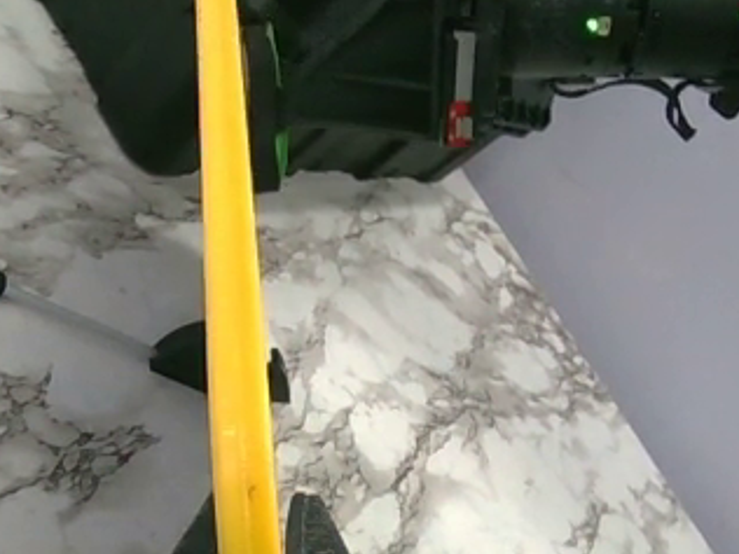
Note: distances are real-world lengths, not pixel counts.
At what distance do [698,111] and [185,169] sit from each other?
0.499m

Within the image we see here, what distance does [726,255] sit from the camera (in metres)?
0.834

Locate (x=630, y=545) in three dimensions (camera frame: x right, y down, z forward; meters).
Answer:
(0.203, 0.209, 0.702)

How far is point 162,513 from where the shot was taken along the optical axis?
376 millimetres

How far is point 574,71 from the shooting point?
15.55 inches

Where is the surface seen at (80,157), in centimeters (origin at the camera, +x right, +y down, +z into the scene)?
(-15.1, -6.2, 48.2)

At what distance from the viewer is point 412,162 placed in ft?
2.495

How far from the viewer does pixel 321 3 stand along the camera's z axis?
0.460 meters

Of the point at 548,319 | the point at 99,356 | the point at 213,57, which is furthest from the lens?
the point at 548,319

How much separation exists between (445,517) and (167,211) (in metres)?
0.240

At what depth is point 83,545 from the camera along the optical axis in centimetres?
33.6

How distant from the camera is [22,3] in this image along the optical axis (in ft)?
1.733

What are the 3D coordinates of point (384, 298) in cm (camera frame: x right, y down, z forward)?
(1.0, 1.6, 64.2)

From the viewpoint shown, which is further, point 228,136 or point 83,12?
point 83,12

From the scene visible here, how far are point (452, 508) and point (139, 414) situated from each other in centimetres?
22.6

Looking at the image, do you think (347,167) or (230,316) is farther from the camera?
(347,167)

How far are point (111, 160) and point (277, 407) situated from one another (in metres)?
0.162

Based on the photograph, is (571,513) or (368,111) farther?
(571,513)

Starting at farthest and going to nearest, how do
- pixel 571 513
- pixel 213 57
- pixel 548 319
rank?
1. pixel 548 319
2. pixel 571 513
3. pixel 213 57

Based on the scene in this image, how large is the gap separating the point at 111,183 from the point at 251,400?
40.3cm

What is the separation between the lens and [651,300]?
2.842 ft

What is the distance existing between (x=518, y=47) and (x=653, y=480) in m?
0.549

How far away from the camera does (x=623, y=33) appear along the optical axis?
378mm
